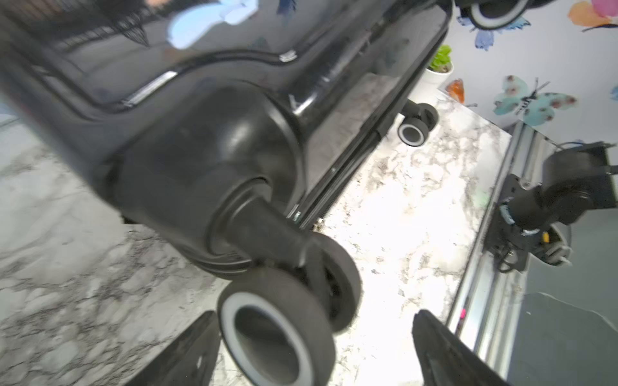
Operator check: the black wheel located at x=413, y=130 left or right of TCP?
=> Right
What tool-frame translation puts the tip on the caster wheel located at x=430, y=117 (m)? No need to be exact.
=> 0.20 m right, 0.03 m up, 0.33 m forward
how far do I still have to push forward to be even with the black wheel located at x=413, y=130
Measure in m. No need to be exact.
=> Roughly 0.32 m
